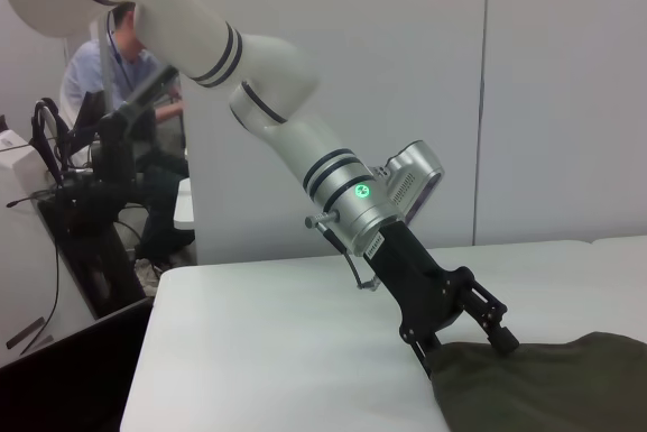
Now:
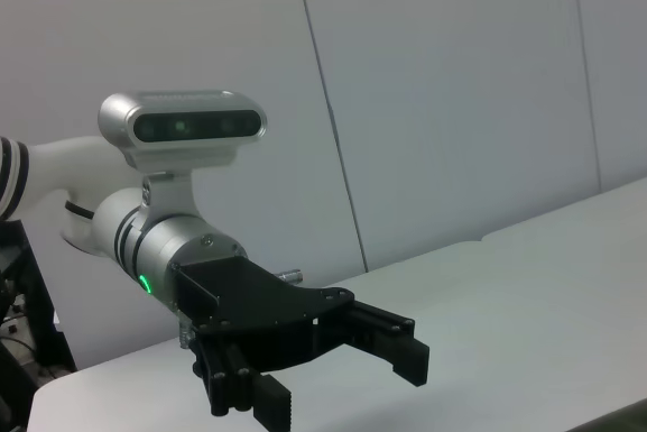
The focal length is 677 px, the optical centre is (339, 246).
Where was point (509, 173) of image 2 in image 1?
[637, 186]
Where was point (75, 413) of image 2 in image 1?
[197, 299]
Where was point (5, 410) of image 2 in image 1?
[104, 287]
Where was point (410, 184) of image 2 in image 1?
[537, 174]
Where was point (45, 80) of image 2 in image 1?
[237, 1]
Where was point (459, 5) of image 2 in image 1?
[634, 12]
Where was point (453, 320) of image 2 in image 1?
[550, 309]
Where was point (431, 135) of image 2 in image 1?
[571, 131]
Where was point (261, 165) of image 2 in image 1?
[403, 123]
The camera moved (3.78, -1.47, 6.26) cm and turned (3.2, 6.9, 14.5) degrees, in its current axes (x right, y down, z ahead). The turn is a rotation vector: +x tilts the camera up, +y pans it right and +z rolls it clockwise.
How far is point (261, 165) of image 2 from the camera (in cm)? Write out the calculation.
In image 1: (403, 123)
Lens distortion: small
Corrected for the turn = (403, 123) rotated by (-3.2, -6.9, -14.5) degrees = (294, 160)
Parallax in x = 294 - 261 = 33 px
Pixels from centre = 294 - 339 = -45 px
Depth = (focal length · move right - pixels from centre · move ahead) / parallax = (677 · 3.78 - (-45) · 6.26) / 33 = (2559.06 - (-281.7)) / 33 = 2840.76 / 33 = 86.1 cm
